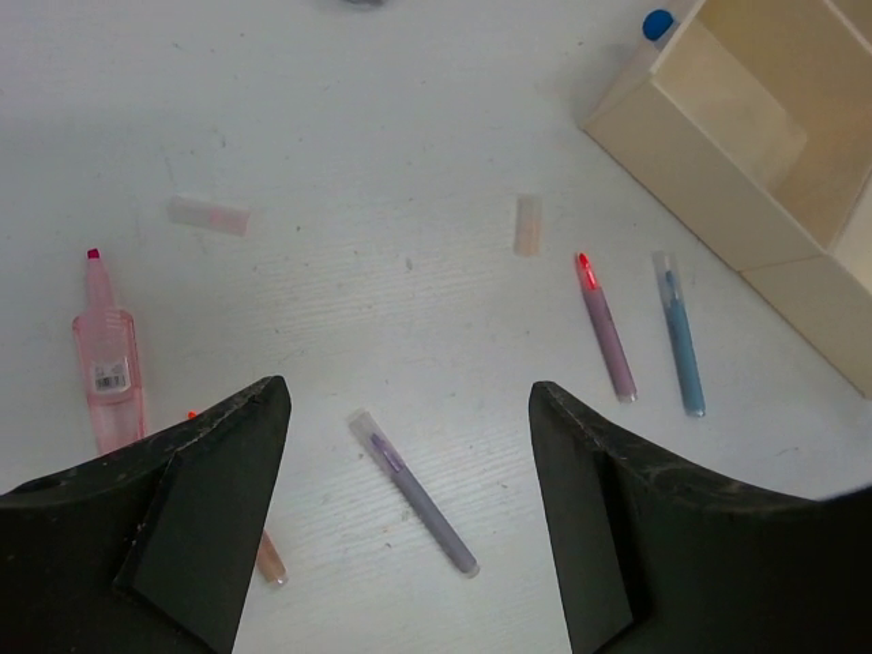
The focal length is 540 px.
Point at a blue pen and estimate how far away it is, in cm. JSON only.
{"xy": [664, 262], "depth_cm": 38.5}
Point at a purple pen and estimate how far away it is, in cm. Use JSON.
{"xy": [594, 296], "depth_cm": 36.1}
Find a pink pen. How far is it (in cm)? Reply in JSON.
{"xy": [104, 326], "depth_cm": 27.0}
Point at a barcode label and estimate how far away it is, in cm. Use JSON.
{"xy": [111, 378], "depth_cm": 26.8}
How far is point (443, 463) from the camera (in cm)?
32.8
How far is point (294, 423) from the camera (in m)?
0.304
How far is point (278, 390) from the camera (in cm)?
14.6
